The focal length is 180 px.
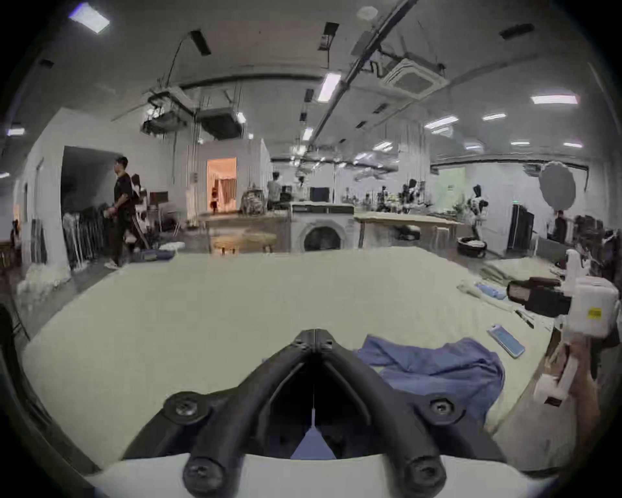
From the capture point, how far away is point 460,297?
0.571 m

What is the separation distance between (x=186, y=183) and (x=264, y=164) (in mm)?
3014

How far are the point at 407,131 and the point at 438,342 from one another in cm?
765.6

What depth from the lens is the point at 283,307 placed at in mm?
559

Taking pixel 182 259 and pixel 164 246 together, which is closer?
pixel 182 259

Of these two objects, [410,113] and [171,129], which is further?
[410,113]

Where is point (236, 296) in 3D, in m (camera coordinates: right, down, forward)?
(-0.260, 0.163, 0.601)

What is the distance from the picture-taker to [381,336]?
0.430 meters

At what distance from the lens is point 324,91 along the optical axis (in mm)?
3173

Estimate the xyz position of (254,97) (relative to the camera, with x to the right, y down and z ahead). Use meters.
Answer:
(-2.248, -6.014, 5.459)

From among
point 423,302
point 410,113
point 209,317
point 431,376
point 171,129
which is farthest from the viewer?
point 410,113

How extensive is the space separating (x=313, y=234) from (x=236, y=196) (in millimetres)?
5310

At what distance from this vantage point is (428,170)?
5802 millimetres

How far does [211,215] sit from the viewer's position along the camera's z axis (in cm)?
175.6

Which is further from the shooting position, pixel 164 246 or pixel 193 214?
pixel 193 214

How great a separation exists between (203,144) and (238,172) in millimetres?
1794

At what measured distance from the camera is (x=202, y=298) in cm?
55.5

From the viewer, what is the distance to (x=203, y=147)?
203.60 inches

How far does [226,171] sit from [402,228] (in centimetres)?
587.0

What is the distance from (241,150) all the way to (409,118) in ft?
21.044

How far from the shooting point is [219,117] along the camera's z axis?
388.5 cm

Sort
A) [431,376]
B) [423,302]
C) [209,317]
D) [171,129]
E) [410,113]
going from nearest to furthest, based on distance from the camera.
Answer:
[431,376], [209,317], [423,302], [171,129], [410,113]

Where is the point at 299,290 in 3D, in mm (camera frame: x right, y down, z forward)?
(-44, 153, 668)
